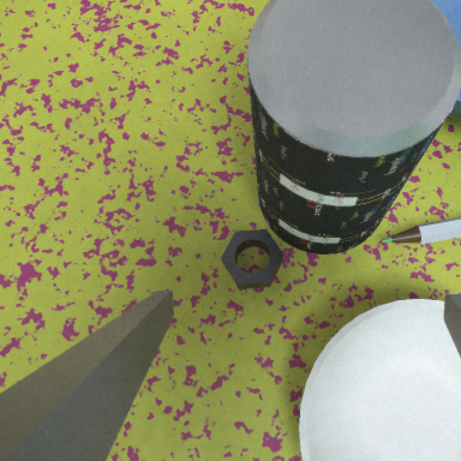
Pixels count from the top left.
In gripper coordinates, how is the bowl at (394,393) offset from the fingertips? [mm] 40 mm right, 70 mm down, 61 mm forward
In gripper coordinates, how is the can offset from the fingertips? [mm] 10 mm right, 59 mm up, 0 mm forward
In gripper coordinates, how is point (371,37) offset from the fingertips? [mm] 19 mm right, 80 mm up, 14 mm forward
In gripper coordinates, how is point (99,36) offset from the fingertips? [mm] 118 mm left, 94 mm up, 157 mm forward
